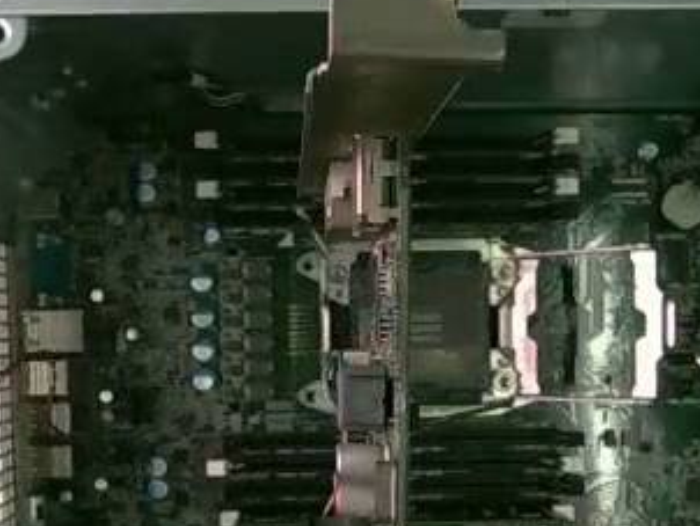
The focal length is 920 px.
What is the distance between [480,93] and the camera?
1.244ft

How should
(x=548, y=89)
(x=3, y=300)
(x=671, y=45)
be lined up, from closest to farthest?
1. (x=671, y=45)
2. (x=3, y=300)
3. (x=548, y=89)

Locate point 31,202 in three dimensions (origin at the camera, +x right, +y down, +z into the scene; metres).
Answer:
(-0.127, -0.024, 0.363)

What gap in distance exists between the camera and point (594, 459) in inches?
15.31

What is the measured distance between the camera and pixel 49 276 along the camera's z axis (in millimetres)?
378

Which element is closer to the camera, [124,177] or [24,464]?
[24,464]

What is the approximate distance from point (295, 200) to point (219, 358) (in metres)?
0.07

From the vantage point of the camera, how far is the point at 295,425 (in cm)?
38.5

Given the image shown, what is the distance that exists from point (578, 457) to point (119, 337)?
0.665 ft

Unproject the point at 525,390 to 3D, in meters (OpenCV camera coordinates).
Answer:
(0.073, 0.054, 0.381)

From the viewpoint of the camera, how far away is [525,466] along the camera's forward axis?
0.39m

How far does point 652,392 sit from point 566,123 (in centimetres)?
12.1

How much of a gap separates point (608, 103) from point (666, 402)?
129 mm

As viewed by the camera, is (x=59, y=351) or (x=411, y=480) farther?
(x=411, y=480)

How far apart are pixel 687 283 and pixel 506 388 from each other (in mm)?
90

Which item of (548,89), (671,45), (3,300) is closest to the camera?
(671,45)

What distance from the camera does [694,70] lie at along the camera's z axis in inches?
13.25

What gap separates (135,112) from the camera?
1.243 feet

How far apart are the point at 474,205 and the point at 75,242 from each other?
170 millimetres

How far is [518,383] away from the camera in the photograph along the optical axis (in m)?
0.39

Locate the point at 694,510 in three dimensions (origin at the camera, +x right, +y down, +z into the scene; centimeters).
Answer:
(14.9, 10.7, 39.0)

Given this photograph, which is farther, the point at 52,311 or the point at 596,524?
the point at 596,524

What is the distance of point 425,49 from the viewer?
0.398 feet
